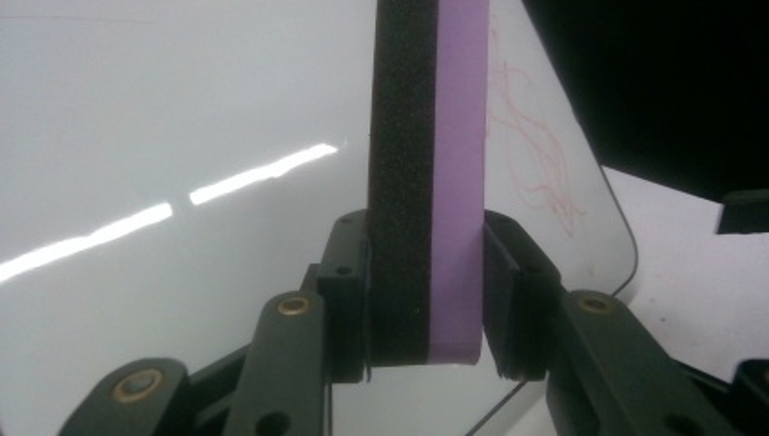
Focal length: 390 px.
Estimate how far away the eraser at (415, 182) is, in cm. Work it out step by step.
Actual size ≈ 2.6 cm
Edges: (369, 182), (484, 184)
Size in the image = sqrt((484 - 369)^2 + (184 - 182)^2) = 115 px
Depth = focal length * actual size / size in the image = 390 * 2.6 / 115 = 8.8 cm
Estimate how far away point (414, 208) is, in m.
0.087
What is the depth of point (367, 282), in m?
0.079
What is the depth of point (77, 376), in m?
0.149
